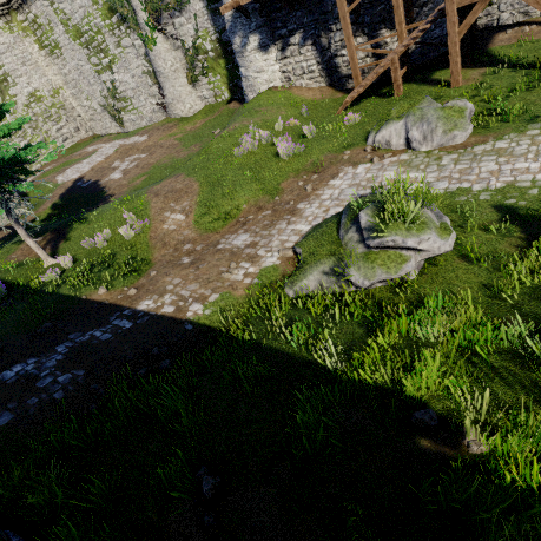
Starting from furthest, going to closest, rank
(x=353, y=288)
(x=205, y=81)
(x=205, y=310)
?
(x=205, y=81)
(x=205, y=310)
(x=353, y=288)

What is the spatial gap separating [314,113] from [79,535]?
20.2 meters

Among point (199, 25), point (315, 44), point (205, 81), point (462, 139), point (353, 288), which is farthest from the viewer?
point (205, 81)

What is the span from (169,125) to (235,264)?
75.4 ft

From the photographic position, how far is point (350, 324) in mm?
7867

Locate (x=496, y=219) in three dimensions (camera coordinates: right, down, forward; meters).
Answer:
(5.37, -1.21, 9.62)

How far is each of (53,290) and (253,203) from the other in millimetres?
8020

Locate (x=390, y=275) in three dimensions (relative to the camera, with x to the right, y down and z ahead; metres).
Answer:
(2.64, 0.11, 8.72)

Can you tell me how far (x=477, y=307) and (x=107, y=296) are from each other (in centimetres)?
1031

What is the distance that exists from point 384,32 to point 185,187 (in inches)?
485

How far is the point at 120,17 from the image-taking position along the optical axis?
28.8 meters

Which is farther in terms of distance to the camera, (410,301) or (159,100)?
(159,100)

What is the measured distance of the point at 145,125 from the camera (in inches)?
1404

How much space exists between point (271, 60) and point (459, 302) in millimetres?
20234

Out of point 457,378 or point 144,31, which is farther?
point 144,31

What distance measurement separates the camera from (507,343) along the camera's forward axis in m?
6.51

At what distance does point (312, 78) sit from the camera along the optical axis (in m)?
22.2

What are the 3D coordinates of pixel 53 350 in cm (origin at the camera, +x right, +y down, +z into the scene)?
(-570, 210, 938)

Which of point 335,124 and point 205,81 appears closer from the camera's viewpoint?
point 335,124

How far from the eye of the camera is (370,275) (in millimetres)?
8873

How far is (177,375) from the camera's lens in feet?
24.9

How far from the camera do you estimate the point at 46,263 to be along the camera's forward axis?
15335 mm

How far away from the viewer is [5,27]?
108 feet
